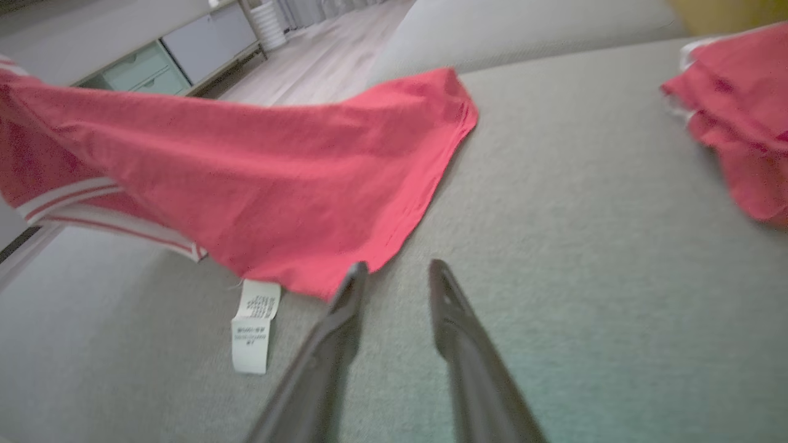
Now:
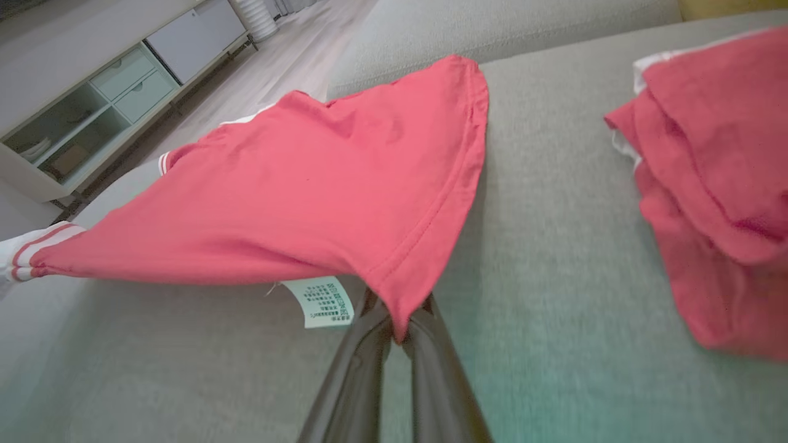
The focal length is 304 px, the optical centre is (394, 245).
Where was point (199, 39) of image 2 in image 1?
[212, 43]
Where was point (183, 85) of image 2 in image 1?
[193, 85]
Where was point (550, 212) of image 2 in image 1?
[625, 151]
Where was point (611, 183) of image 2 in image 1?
[671, 132]
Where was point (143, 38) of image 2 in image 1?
[158, 37]
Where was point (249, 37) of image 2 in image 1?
[259, 46]
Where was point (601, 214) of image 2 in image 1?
[667, 151]
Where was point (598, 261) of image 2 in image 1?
[672, 180]
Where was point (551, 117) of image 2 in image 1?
[609, 91]
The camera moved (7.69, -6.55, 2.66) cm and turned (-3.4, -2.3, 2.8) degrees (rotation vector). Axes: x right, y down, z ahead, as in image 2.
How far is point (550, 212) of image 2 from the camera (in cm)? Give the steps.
Match in image 1: (625, 151)
Lens distortion: small
Without the rotation = (625, 151) rotated by (3.4, 2.3, -2.8) degrees = (645, 115)
Disparity in y = 115 - 212 = -97 px
Pixels from centre = 115 - 245 = -130 px
Depth = (focal length * move down - pixels from centre * move ahead) / disparity = (304 * (-6.55) - (-130) * 2.66) / (-97) = (-1991.2 - (-345.8)) / (-97) = -1645.4 / (-97) = 17.0 cm
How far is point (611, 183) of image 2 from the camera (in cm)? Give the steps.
Match in image 1: (671, 132)
Lens distortion: too large to triangulate
Depth by eye ~ 16.3 cm
